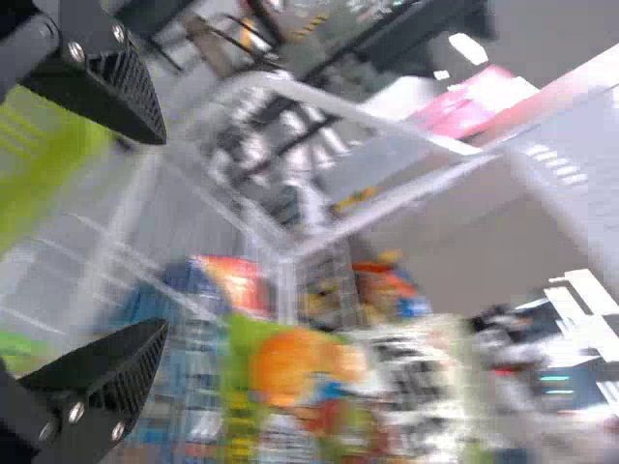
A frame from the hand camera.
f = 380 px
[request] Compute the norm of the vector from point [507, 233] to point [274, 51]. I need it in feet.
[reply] 4.8 feet
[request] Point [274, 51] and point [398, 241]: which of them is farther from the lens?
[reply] point [398, 241]
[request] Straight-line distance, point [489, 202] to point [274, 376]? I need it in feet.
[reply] 6.1 feet
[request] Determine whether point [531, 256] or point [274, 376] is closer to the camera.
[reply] point [274, 376]
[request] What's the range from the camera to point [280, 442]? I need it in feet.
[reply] 1.0 feet
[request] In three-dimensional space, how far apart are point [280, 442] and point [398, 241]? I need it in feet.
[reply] 6.0 feet
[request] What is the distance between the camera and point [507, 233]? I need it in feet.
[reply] 6.5 feet
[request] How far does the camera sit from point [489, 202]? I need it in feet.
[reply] 6.3 feet
